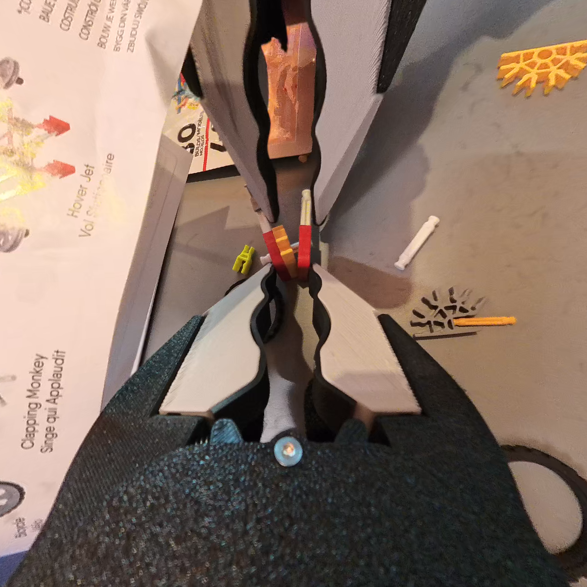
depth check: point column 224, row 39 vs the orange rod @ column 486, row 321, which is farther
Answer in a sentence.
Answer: As for point column 224, row 39 and the orange rod @ column 486, row 321, the farther away is the orange rod @ column 486, row 321.
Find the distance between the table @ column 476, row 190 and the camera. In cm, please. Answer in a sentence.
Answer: Looking through the camera, the table @ column 476, row 190 is about 13.5 centimeters away.
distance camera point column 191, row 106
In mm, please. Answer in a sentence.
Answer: From the viewpoint of this photo, point column 191, row 106 is 207 millimeters away.
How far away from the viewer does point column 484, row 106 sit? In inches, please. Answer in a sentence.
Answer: From the viewpoint of this photo, point column 484, row 106 is 5.5 inches away.
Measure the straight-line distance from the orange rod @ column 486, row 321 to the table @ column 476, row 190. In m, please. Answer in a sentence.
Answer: The orange rod @ column 486, row 321 and the table @ column 476, row 190 sit about 0.072 meters from each other.
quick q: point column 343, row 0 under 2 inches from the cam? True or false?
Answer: false
